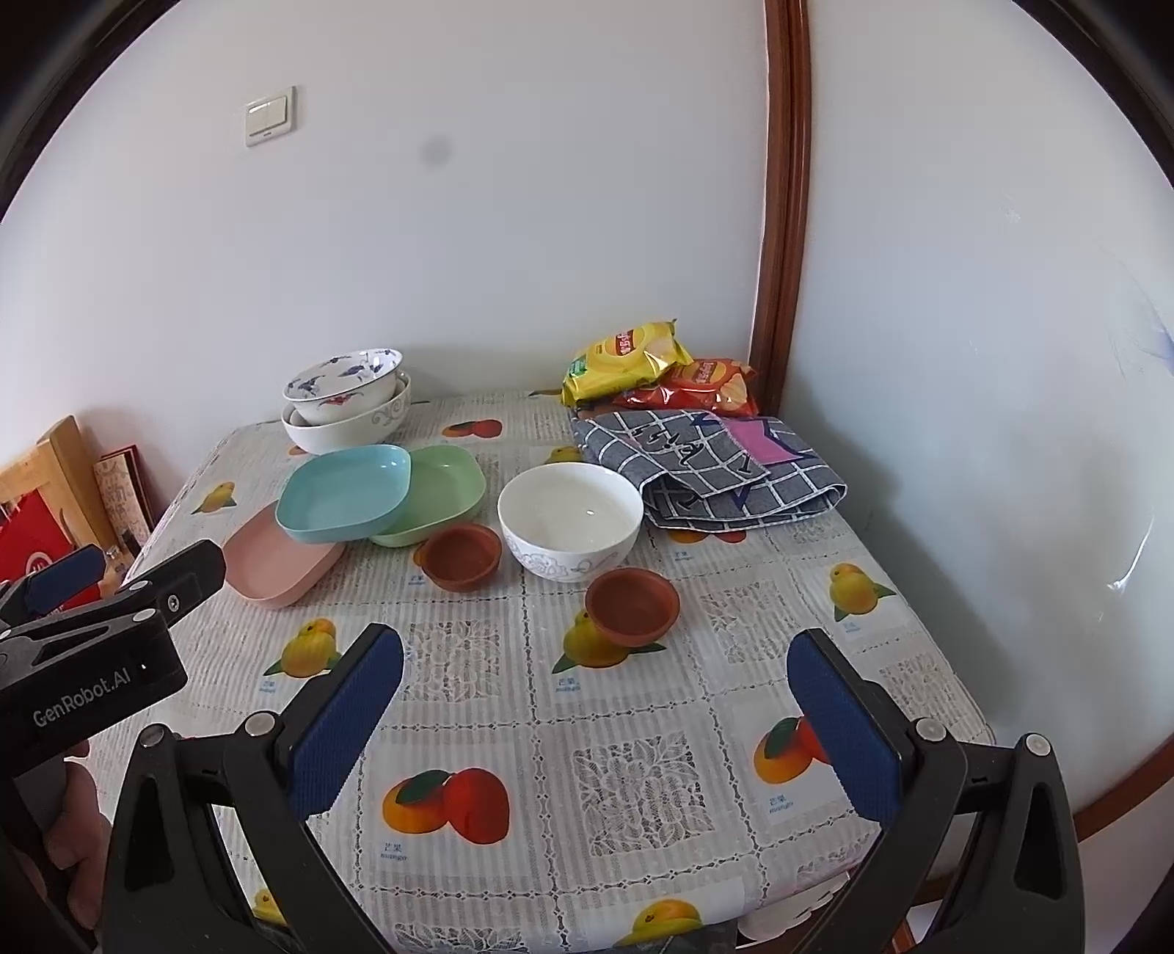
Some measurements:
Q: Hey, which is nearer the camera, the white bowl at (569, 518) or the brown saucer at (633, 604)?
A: The brown saucer sits closer.
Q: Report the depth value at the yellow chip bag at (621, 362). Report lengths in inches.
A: Around 23in.
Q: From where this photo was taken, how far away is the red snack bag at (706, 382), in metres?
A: Depth: 0.59m.
